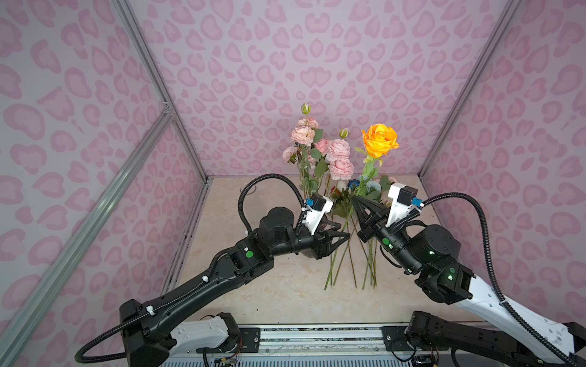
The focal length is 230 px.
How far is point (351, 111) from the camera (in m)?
0.998
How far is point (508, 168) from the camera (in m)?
0.768
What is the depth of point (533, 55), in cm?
67.6
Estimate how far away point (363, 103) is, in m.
0.973
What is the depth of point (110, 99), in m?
0.683
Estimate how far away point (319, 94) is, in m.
0.945
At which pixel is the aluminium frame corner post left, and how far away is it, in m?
(157, 80), 0.852 m
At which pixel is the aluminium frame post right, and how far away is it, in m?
(506, 18), 0.723 m
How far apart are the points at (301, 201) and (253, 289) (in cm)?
51.4
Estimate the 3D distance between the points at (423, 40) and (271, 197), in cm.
86.9
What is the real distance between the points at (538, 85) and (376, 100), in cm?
48.3
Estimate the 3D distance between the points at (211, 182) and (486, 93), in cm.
125.9
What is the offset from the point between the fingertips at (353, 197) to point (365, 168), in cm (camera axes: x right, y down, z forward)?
1.3, -6.4, -5.7
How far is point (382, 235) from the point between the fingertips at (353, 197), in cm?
11.4
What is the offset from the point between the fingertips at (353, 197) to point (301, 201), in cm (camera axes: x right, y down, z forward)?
-12.9, 0.9, -3.7
